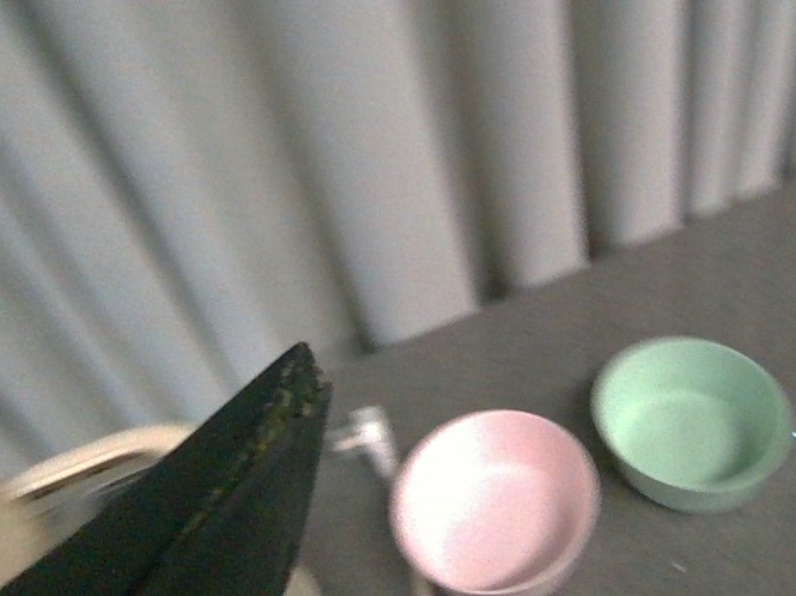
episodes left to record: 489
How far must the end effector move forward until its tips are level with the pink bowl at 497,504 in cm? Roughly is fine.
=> Moving straight along its axis, the tool tip reaches the level of the pink bowl at 497,504 after 21 centimeters.
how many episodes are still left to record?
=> 489 episodes
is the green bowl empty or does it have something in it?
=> it's empty
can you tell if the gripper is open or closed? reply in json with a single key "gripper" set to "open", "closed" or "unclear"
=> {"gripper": "unclear"}
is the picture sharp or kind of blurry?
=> it's fairly blurry and grainy, especially in the background.
